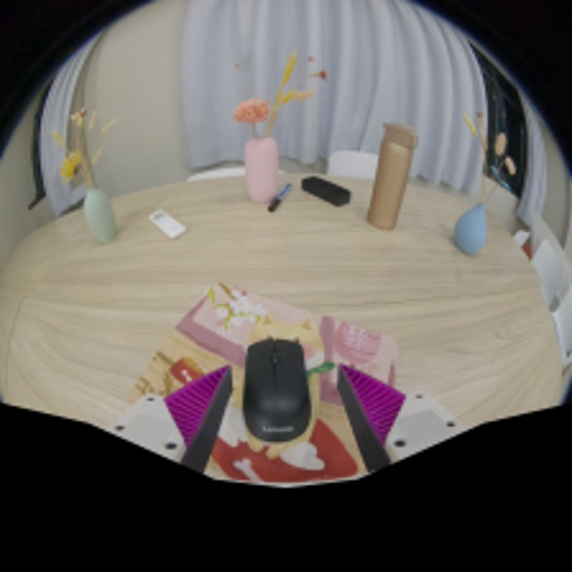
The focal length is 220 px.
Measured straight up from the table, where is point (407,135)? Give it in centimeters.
20.5
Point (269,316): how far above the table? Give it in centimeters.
0.0
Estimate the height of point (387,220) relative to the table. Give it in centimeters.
2.6
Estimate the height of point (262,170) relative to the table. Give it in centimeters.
8.1
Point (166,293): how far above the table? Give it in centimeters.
0.0
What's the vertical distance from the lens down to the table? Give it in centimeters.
22.2
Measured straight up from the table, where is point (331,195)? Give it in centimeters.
2.2
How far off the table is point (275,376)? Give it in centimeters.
4.1
